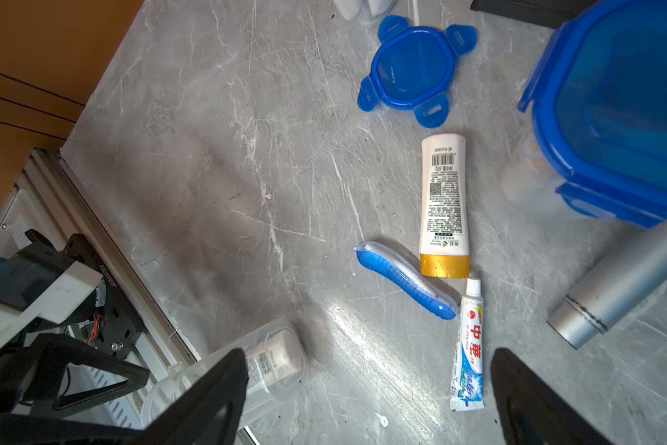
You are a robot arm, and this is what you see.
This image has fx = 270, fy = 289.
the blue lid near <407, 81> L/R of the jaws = Right.
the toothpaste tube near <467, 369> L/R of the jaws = Right.
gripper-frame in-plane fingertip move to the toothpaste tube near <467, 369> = 82 millimetres to the right, 128 millimetres down.
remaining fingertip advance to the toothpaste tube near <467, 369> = 86 millimetres.
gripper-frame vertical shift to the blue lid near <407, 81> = 73 millimetres up.
